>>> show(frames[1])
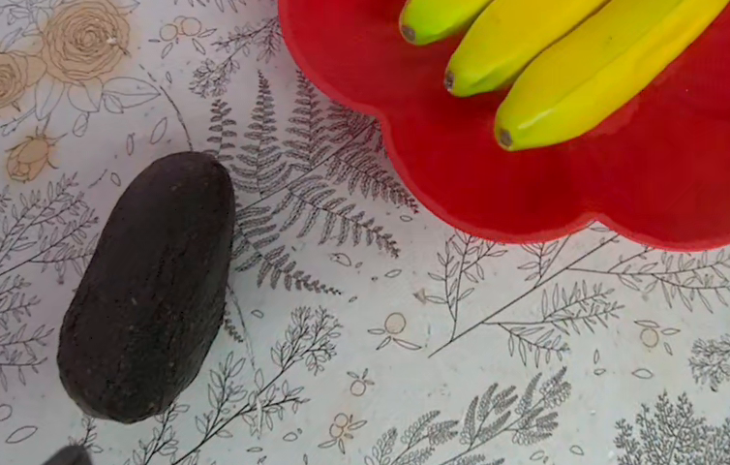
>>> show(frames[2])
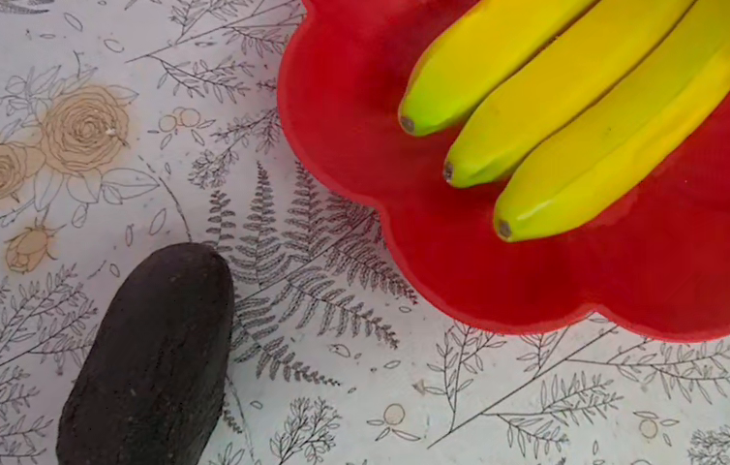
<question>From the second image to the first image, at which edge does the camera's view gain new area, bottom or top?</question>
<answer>Bottom</answer>
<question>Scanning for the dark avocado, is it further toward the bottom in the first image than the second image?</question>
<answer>No</answer>
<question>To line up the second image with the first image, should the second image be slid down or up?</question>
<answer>Up</answer>
